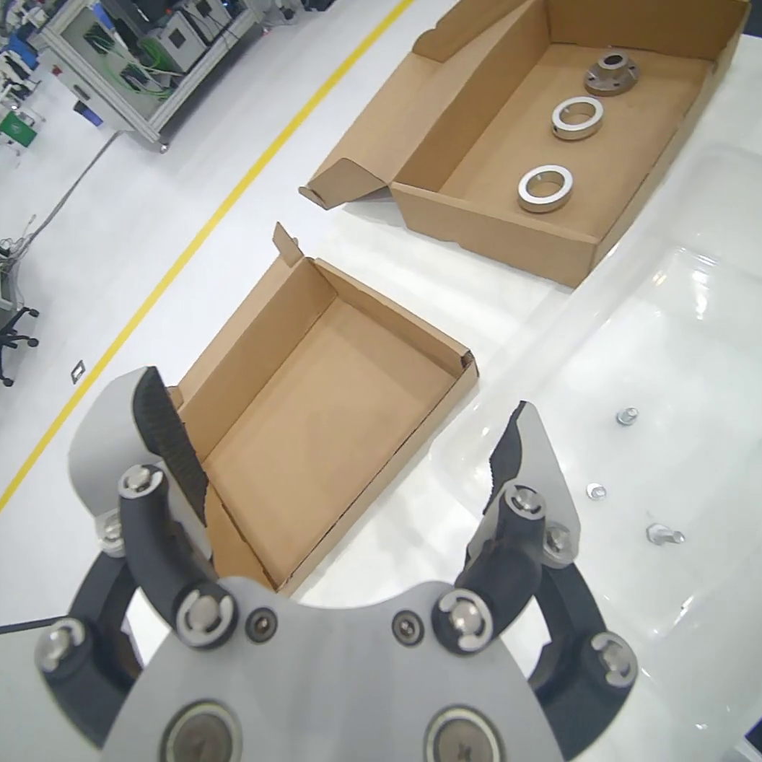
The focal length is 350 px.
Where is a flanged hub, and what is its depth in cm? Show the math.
Location: (612, 73)
Edge pixels: (592, 94), (630, 60)
Size in pixels = sqrt((630 - 592)^2 + (94 - 60)^2) = 51 px
True size ≈ 5.0 cm
Distance from the camera = focal length * true size / size in pixels = 350 * 5.0 / 51 = 34.3 cm
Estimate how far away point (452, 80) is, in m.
0.420
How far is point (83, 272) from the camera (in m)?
2.461
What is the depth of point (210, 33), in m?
2.232
